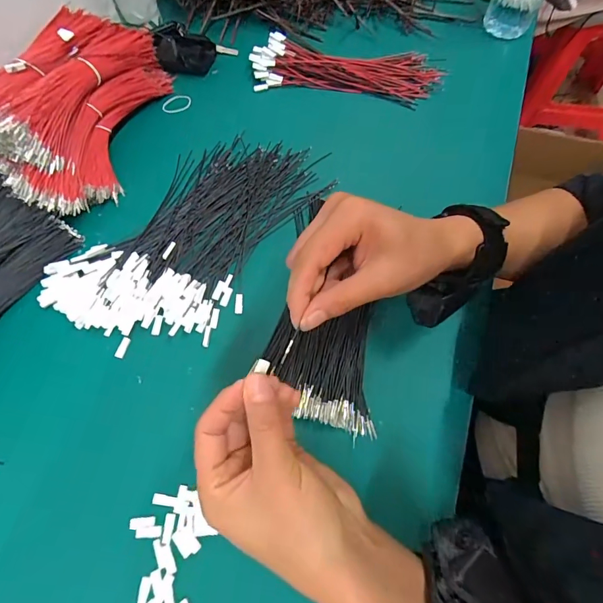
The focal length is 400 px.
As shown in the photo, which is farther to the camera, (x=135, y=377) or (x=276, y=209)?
(x=276, y=209)

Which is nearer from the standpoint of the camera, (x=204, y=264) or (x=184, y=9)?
(x=204, y=264)

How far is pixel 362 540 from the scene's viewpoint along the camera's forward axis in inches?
9.75

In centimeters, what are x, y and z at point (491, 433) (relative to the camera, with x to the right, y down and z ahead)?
(18.2, 12.1, 41.5)

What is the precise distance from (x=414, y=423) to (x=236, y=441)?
174 mm

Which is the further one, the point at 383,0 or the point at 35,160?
the point at 383,0

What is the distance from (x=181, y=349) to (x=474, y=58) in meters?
0.545

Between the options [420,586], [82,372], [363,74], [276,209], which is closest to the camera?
[420,586]

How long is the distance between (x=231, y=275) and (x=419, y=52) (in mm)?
427

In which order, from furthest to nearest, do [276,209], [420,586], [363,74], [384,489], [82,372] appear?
1. [363,74]
2. [276,209]
3. [82,372]
4. [384,489]
5. [420,586]

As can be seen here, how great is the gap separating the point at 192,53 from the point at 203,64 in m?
0.026

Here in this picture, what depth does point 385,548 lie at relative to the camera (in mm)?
257

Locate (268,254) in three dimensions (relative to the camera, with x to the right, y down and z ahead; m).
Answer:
(-0.036, -0.054, 0.435)

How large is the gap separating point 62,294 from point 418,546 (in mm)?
388

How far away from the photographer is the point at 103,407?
15.79 inches

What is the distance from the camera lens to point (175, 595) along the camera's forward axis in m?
0.342

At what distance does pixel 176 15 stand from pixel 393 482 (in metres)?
0.678

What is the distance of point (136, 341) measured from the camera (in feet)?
1.335

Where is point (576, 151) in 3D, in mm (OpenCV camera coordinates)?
(775, -429, 1098)

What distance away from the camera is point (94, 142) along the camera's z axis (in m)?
0.454

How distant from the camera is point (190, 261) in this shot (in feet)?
1.379

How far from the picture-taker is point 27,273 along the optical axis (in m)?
0.423

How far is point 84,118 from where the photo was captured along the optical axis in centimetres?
43.7
